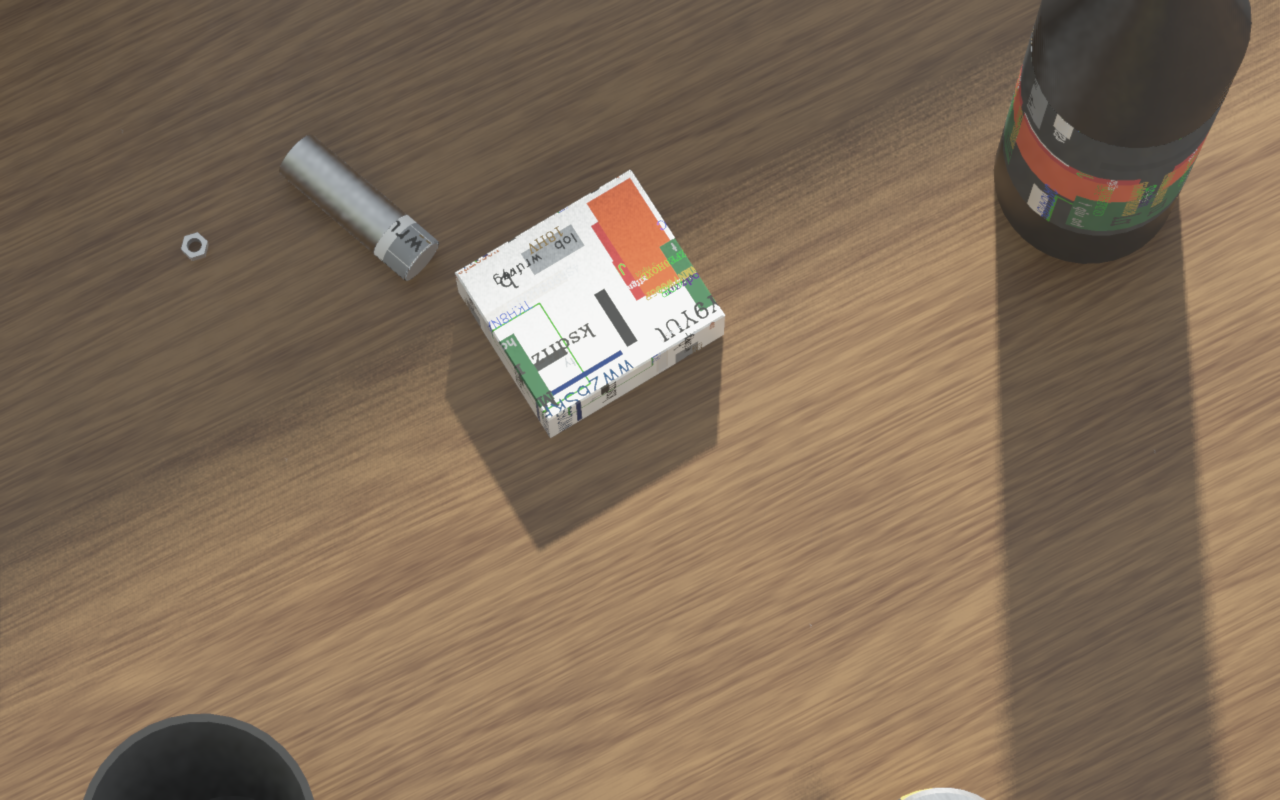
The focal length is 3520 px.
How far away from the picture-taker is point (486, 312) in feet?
4.617

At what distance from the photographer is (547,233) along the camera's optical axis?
1.415 metres

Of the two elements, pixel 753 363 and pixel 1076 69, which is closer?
pixel 1076 69

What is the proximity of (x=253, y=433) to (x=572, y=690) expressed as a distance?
167 millimetres

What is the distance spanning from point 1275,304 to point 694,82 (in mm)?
256

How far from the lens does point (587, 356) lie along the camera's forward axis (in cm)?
140.3

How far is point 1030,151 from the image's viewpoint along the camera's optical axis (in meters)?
1.360

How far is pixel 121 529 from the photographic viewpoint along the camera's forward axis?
1.417 metres

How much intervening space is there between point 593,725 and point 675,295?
0.175 m

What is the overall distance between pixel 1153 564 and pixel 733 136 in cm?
24.6

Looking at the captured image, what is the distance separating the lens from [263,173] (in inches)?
57.23

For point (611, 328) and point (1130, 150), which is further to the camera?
point (611, 328)

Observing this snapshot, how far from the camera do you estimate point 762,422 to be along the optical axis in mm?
1426

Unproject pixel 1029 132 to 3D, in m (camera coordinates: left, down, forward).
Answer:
(-0.149, -0.102, 1.347)

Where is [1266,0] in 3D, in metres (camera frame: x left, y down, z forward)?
(-0.262, -0.167, 1.470)

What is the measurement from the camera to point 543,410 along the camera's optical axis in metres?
1.397

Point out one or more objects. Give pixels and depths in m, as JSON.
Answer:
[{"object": "battery", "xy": [358, 207], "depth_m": 1.428}, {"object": "nut", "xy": [194, 239], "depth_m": 1.444}]
